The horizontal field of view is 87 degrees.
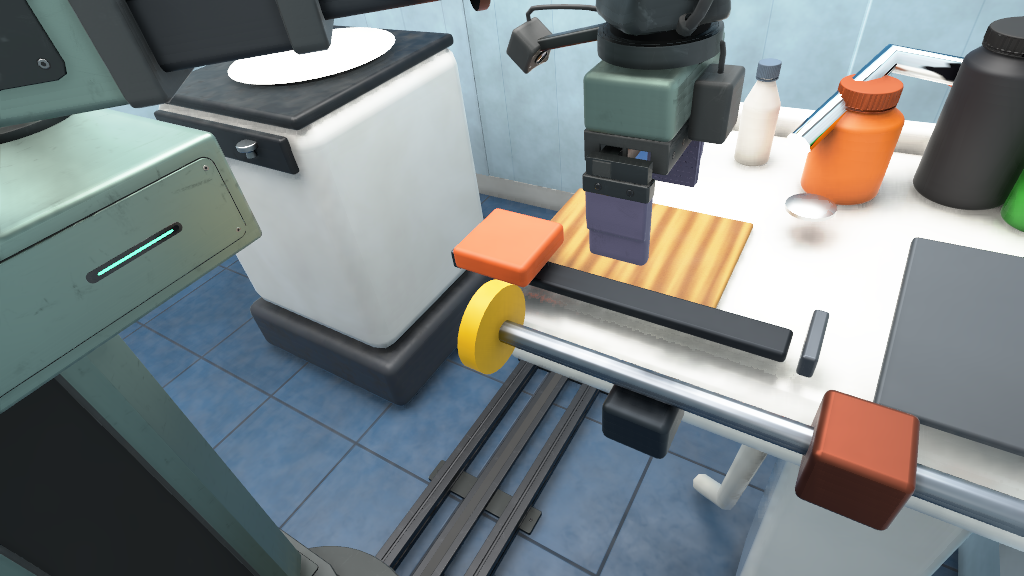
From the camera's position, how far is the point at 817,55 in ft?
4.734

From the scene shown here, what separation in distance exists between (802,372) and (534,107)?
1757 mm

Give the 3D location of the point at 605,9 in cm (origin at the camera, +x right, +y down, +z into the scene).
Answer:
(5.2, -15.4, 30.0)

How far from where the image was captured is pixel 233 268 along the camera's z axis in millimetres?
2193

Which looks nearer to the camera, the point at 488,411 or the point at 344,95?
the point at 344,95

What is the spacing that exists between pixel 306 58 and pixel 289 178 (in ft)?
1.013

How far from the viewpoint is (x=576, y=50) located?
1788 millimetres

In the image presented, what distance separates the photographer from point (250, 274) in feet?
5.248

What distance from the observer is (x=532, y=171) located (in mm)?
2202

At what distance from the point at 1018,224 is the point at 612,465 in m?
0.982

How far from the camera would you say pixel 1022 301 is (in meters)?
0.383

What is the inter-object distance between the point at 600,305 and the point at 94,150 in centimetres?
41.2

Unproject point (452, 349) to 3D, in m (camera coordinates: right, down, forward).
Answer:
(-0.184, 0.190, 1.676)

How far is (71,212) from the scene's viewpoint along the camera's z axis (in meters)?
0.318

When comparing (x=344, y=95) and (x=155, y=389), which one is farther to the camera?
(x=344, y=95)

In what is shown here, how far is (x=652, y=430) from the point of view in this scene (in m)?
0.373

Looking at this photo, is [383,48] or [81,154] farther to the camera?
[383,48]

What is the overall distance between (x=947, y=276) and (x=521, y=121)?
5.942 ft

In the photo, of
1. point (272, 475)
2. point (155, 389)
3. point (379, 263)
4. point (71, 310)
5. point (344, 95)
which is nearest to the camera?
point (71, 310)

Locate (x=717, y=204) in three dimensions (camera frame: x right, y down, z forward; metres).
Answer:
(0.252, -0.103, 0.666)

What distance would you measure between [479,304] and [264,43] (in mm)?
227

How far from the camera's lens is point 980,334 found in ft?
1.247

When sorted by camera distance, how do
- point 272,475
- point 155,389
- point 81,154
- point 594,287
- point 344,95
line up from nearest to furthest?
point 81,154 < point 594,287 < point 155,389 < point 344,95 < point 272,475
